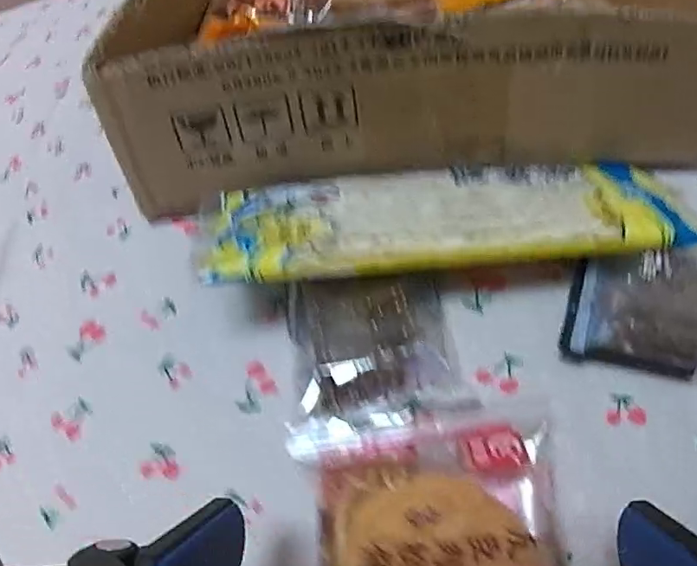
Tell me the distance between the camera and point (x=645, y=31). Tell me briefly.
About 20.8 centimeters from the camera.
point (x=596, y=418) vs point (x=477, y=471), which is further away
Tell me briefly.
Probably point (x=596, y=418).
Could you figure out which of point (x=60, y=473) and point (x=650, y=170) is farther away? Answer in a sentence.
Point (x=650, y=170) is the farther one.
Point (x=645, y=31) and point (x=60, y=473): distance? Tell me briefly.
Looks like 26.3 centimeters.
